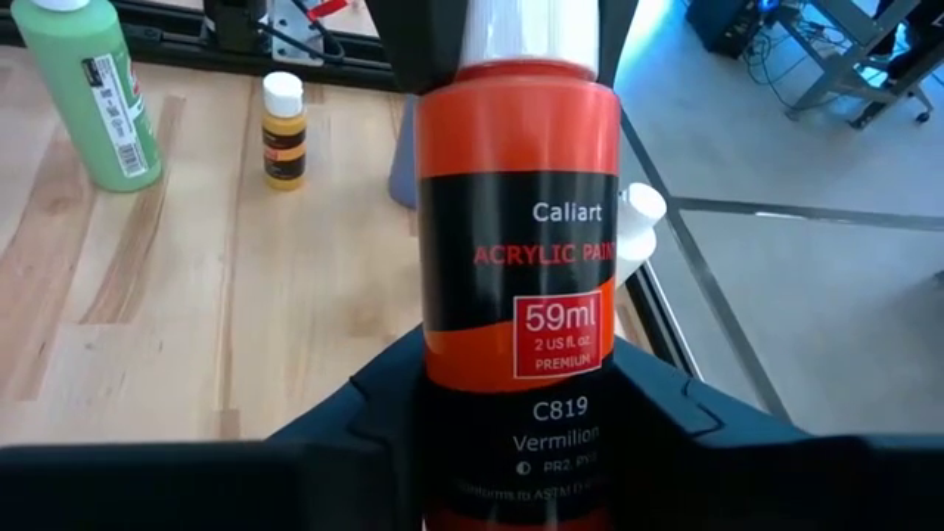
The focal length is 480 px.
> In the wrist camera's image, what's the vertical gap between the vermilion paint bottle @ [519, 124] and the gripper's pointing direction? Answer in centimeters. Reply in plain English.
Roughly 5.0 cm up.
